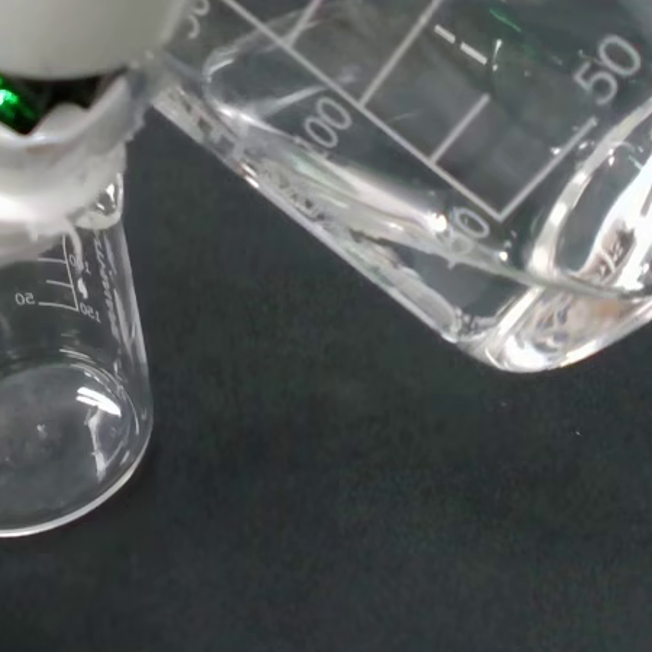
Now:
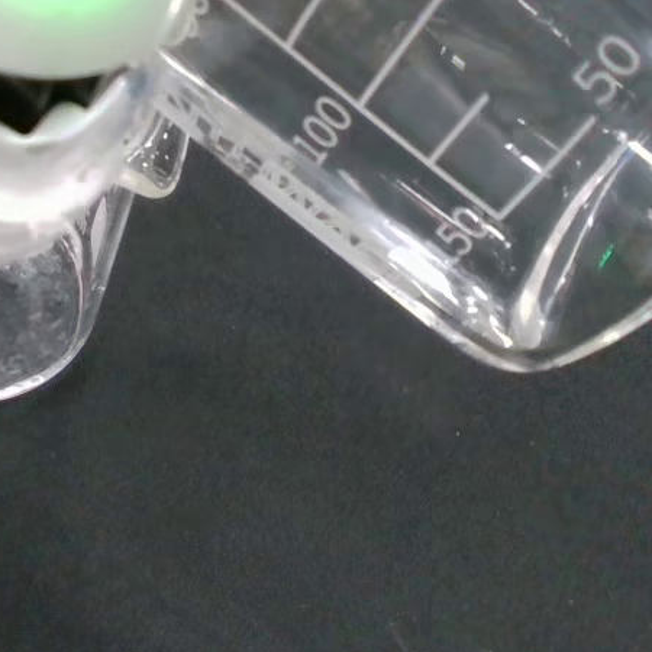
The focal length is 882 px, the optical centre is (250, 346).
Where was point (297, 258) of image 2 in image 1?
[351, 313]
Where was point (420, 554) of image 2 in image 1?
[571, 570]
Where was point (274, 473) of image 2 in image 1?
[376, 522]
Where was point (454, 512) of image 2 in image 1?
[598, 516]
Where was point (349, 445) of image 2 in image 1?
[454, 475]
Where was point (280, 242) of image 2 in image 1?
[330, 304]
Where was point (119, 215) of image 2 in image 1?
[123, 292]
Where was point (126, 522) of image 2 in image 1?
[224, 609]
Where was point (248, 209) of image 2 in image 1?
[290, 284]
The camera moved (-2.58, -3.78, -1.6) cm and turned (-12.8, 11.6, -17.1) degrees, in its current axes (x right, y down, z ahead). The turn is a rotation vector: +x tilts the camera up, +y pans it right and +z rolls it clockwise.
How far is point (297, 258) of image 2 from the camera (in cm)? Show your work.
In image 1: (351, 313)
Lens distortion: small
Corrected for the turn = (351, 313) rotated by (12.8, -11.6, 17.1) degrees = (209, 119)
Parallax in y = 119 − 258 = -139 px
Pixels from centre = 119 − 346 = -227 px
Depth = (focal length × move down − pixels from centre × move ahead) / parallax = (882 × (-3.78) − (-227) × (-1.6)) / (-139) = (-3333.96 − 363.2) / (-139) = -3697.16 / (-139) = 26.6 cm
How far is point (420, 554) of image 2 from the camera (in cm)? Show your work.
In image 1: (571, 570)
Lens distortion: small
Corrected for the turn = (571, 570) rotated by (12.8, -11.6, 17.1) degrees = (329, 417)
Parallax in y = 417 − 554 = -137 px
Pixels from centre = 417 − 346 = 71 px
Depth = (focal length × move down − pixels from centre × move ahead) / parallax = (882 × (-3.78) − 71 × (-1.6)) / (-137) = (-3333.96 − (-113.6)) / (-137) = -3220.36 / (-137) = 23.5 cm
